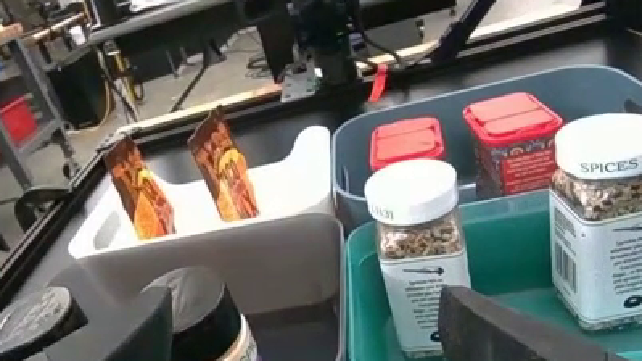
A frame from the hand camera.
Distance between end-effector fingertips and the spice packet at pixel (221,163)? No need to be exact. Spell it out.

twenty-nine centimetres

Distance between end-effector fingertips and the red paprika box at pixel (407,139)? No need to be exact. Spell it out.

twenty-seven centimetres

